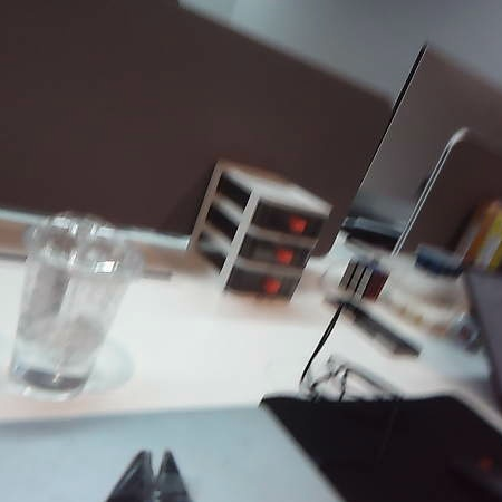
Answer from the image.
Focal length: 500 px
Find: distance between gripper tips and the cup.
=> The separation between the fingertips and the cup measures 0.278 metres.
